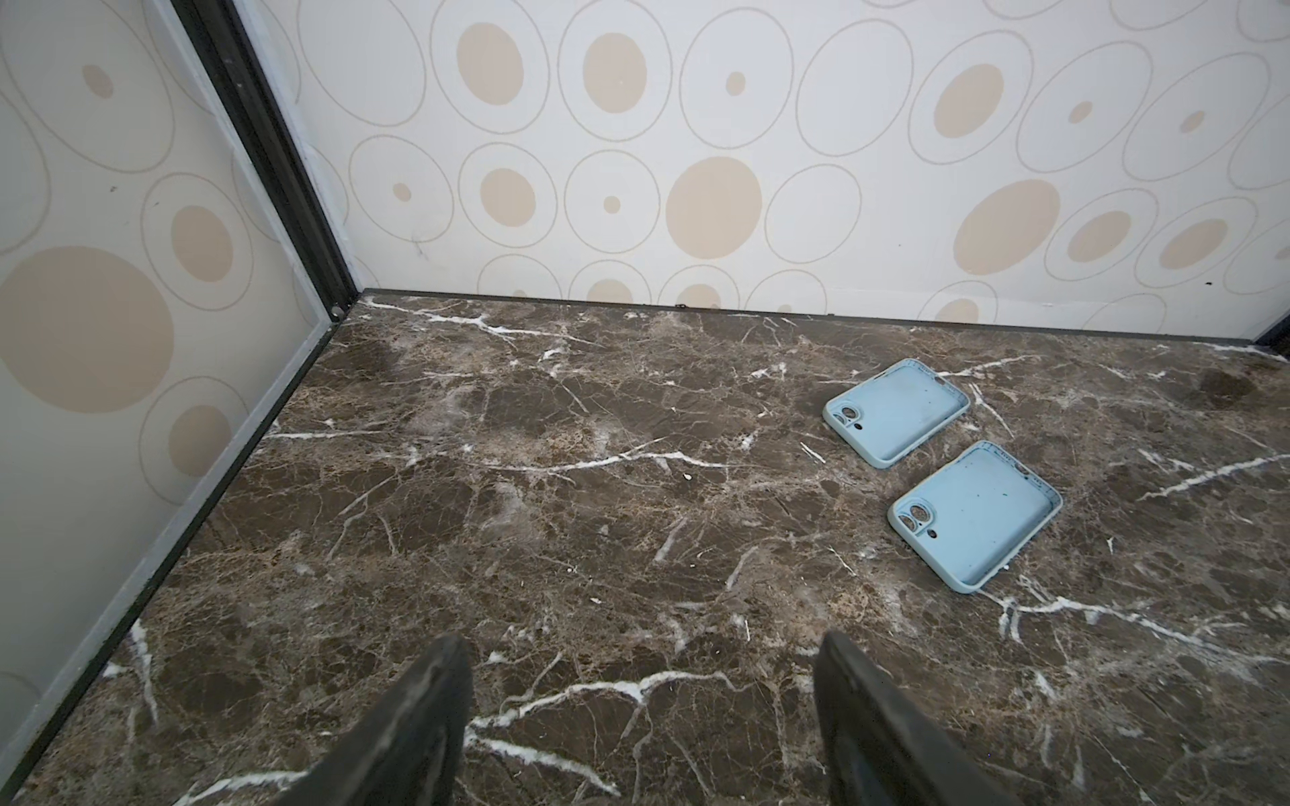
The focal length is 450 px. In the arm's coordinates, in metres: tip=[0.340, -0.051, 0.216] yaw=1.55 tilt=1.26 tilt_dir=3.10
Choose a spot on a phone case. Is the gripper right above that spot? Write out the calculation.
Phone case: pixel (978, 508)
Where the gripper would land: (604, 802)
Gap right in the image ≈ 0.302 m
Gap up in the image ≈ 0.174 m
Image right, in the arm's axes = (cos(yaw), sin(yaw)) = (cos(1.55), sin(1.55)) = (0.021, 1.000)
Image up, in the arm's axes = (-sin(yaw), cos(yaw)) = (-1.000, 0.021)
Move = gap right * image right + gap up * image up = 0.302 * (0.021, 1.000) + 0.174 * (-1.000, 0.021) = (-0.168, 0.306) m
Target = tip + move = (0.340, -0.051) + (-0.168, 0.306) = (0.172, 0.255) m
Distance to move = sqrt((-0.168)^2 + 0.306^2) = 0.349 m
Lined up (within 0.02 m)? 0.349 >= 0.02, so no
